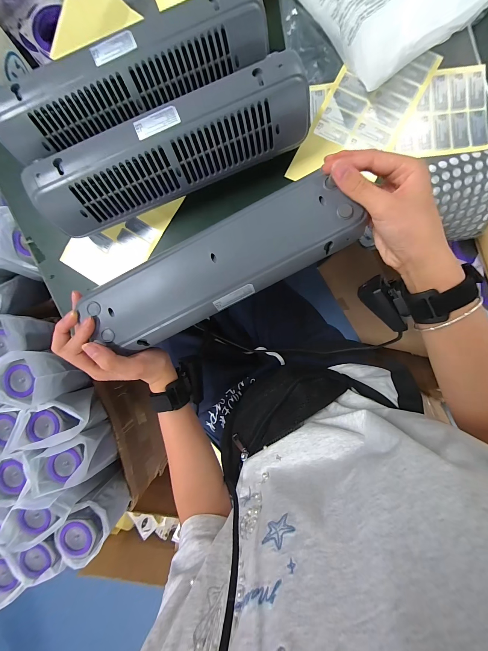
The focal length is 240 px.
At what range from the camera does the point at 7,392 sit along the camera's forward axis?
447 mm

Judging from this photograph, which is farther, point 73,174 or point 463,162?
point 463,162

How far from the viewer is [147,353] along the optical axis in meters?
0.284

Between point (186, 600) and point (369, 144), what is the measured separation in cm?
52.0

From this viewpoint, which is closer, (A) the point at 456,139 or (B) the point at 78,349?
(B) the point at 78,349

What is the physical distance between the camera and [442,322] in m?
0.239

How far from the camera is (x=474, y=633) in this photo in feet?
0.384

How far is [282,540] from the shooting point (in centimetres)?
20.5

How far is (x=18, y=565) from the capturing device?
17.85 inches

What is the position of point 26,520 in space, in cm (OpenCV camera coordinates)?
(-40.2, 36.0, 45.3)

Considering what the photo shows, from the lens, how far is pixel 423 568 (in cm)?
14.5

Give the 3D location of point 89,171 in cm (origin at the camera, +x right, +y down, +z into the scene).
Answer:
(-16.0, -15.9, 25.3)

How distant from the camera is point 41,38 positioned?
1.034 feet

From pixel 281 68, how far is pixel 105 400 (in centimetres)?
65.6

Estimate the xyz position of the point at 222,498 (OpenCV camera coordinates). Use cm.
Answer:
(-2.9, 22.9, 32.6)

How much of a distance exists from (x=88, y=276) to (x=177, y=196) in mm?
163

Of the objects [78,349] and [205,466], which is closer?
[78,349]

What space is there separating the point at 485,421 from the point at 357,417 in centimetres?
12.1

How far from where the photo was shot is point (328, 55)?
1.007 ft

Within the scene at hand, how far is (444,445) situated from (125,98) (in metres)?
0.485

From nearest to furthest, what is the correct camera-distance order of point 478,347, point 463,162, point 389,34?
point 478,347 < point 389,34 < point 463,162

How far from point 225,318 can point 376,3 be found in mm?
452

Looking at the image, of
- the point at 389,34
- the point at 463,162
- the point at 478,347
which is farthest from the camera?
the point at 463,162
